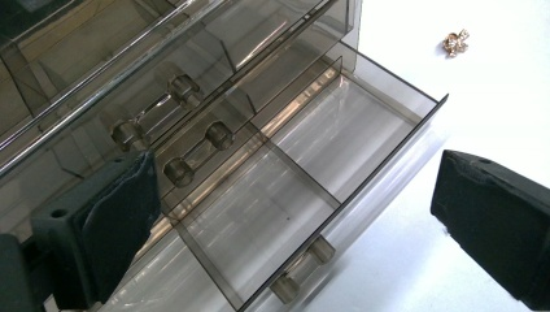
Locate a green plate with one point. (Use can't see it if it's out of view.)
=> can't see it
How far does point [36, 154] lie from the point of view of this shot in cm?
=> 8.7
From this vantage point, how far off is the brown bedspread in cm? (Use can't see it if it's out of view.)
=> can't see it
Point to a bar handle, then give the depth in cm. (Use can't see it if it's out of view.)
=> [301, 268], 13.9 centimetres
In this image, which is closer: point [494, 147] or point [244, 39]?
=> point [244, 39]
